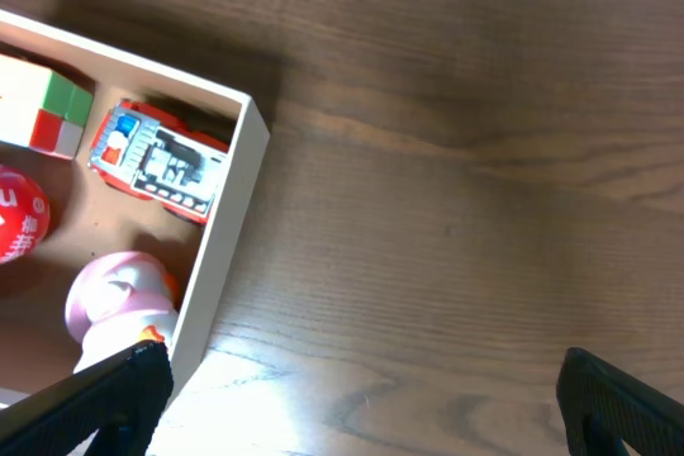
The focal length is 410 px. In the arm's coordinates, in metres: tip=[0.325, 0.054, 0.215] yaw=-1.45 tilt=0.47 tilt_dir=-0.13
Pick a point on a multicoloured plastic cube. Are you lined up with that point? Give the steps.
Multicoloured plastic cube: pixel (25, 109)
Going straight down, the gripper lands at: (323, 280)
Offset right in the picture ≈ -0.181 m
Offset up in the picture ≈ 0.108 m
Picture right, in the arm's axes = (cos(yaw), sin(yaw)) = (cos(-1.45), sin(-1.45)) = (0.121, -0.993)
Picture up, in the arm's axes = (-sin(yaw), cos(yaw)) = (0.993, 0.121)
Move = offset right × picture right + offset up × picture up = -0.181 × (0.121, -0.993) + 0.108 × (0.993, 0.121) = (0.085, 0.193) m
New position = tip + move = (0.325, 0.054) + (0.085, 0.193) = (0.410, 0.247) m
Length of the move = √(0.085² + 0.193²) = 0.211 m
Lined up (within 0.02 m)? 0.211 ≥ 0.02, so no
